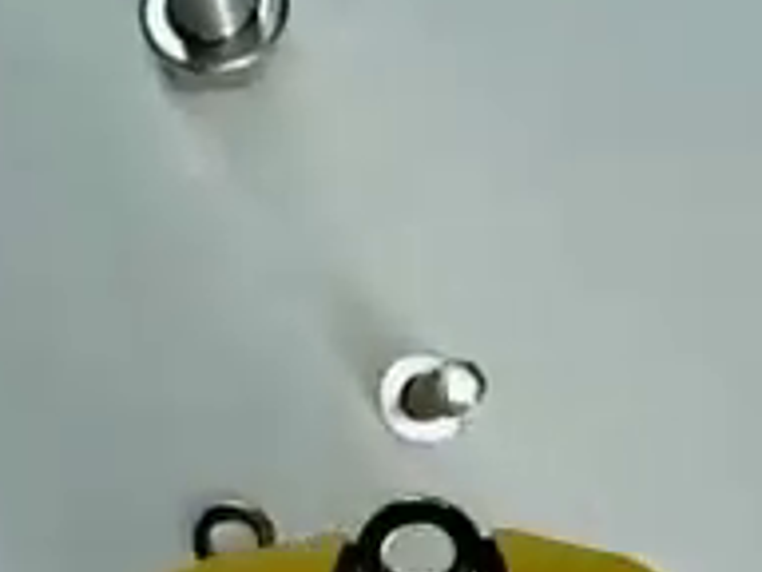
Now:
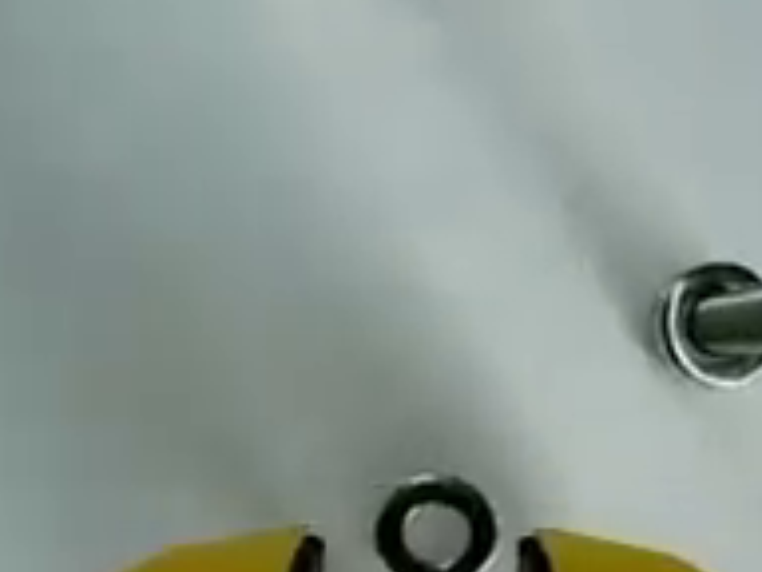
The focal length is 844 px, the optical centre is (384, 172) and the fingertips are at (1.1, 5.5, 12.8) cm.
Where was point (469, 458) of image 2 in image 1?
[279, 494]
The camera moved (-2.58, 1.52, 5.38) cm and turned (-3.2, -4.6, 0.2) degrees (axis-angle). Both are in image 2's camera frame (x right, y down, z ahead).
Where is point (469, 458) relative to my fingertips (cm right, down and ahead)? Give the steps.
Same point in image 1: (279, 494)
Lens distortion: too large to triangulate
Depth ≈ 13.2 cm
Right of the camera ≈ 1.4 cm
Down from the camera ≈ 4.7 cm
From the fingertips = (right, down, depth) - fingertips = (1.4, 4.7, 13.2) - (1.1, 5.5, 12.8) = (0.3, -0.8, 0.4) cm
If I closed now, would that point be between the fingertips? yes
